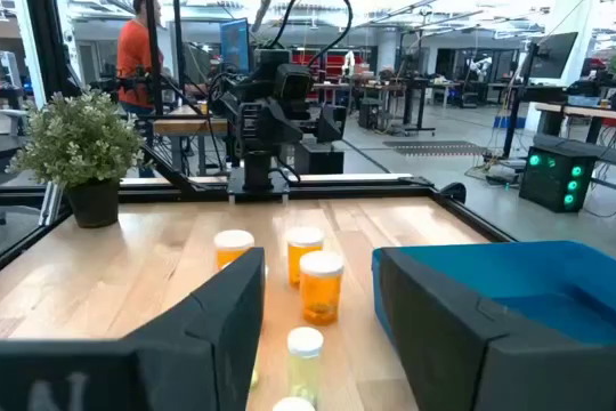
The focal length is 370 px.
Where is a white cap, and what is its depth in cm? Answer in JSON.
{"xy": [305, 336], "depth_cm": 28.1}
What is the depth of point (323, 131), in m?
0.584
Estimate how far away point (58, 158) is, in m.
0.545
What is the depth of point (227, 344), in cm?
6.6
